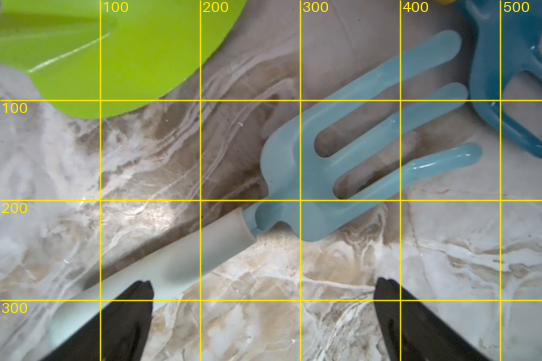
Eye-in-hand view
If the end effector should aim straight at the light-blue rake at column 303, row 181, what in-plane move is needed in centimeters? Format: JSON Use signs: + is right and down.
{"right_cm": 1.8, "down_cm": -2.5}
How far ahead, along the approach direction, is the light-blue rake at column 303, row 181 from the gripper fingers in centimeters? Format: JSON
{"value_cm": 3.8}
